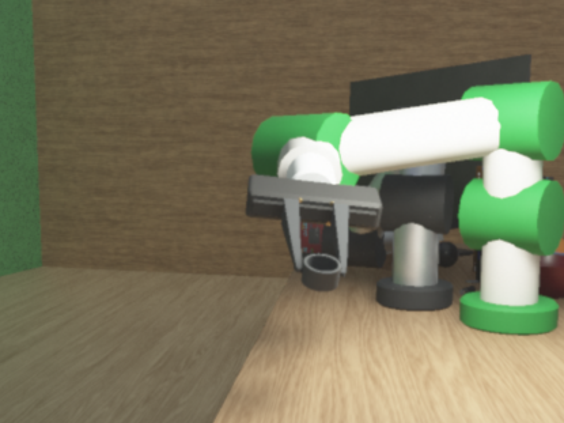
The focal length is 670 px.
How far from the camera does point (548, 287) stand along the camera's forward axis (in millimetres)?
1049

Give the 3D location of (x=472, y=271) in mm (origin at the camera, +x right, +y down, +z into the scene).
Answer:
(395, 124, 1363)

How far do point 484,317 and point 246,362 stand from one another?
0.330 m

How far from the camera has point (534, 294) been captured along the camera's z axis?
0.870 metres

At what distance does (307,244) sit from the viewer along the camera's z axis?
4.391ft

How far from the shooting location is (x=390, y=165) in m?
0.848

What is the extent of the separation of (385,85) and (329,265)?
1.240m

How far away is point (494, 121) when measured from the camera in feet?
2.734

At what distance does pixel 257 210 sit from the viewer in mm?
703

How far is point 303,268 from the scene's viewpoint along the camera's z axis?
0.590 meters

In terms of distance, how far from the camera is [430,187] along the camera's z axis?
0.980 metres

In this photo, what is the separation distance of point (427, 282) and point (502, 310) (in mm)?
173

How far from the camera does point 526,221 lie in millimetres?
827

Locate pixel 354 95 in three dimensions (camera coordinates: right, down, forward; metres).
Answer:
(0.202, -0.323, 1.878)

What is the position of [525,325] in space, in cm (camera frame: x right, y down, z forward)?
(31.2, 14.6, 83.5)

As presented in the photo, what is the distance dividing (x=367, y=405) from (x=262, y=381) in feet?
0.391
